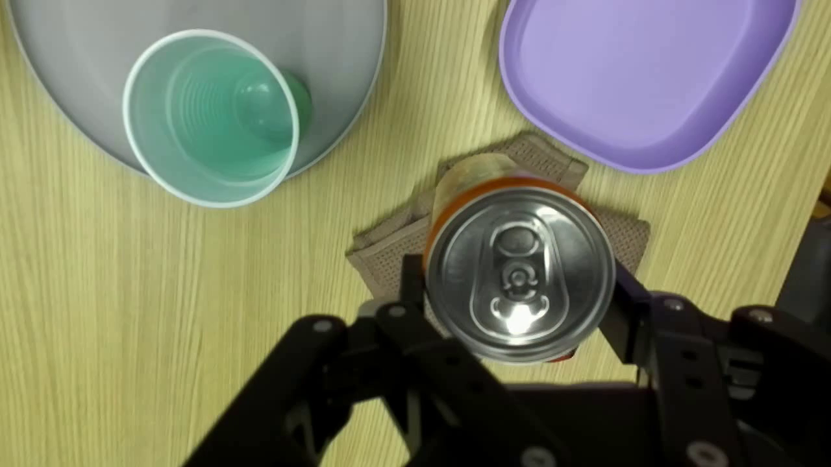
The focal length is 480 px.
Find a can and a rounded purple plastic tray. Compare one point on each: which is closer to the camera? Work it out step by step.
Can: at (517, 253), depth ≈ 14.4 cm
Rounded purple plastic tray: at (633, 75), depth ≈ 36.4 cm
Comparison: 14.4 < 36.4
Closer to the camera: can
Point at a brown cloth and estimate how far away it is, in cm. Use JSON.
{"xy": [393, 239], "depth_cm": 39.0}
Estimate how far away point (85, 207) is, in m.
0.393
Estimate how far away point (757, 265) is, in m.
0.411
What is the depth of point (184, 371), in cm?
44.1
